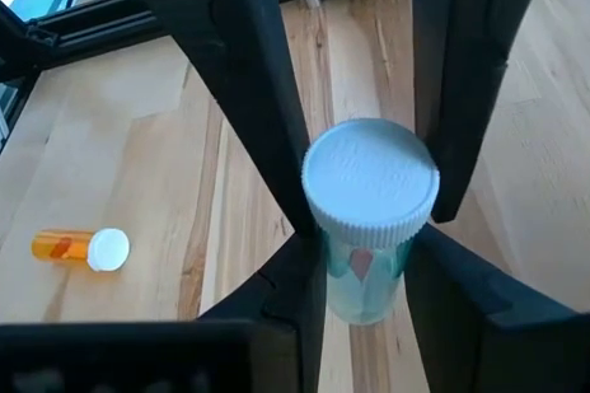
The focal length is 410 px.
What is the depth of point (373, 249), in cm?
8.4
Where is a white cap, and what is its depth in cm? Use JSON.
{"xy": [371, 178], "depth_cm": 7.9}
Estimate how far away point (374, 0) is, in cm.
34.7
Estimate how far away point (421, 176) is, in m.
0.08
